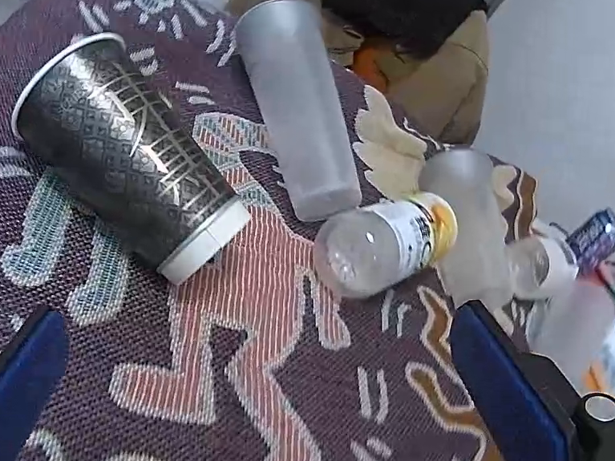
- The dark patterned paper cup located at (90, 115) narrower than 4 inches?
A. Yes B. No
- A. Yes
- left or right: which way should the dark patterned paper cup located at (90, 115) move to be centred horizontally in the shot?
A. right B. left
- A. right
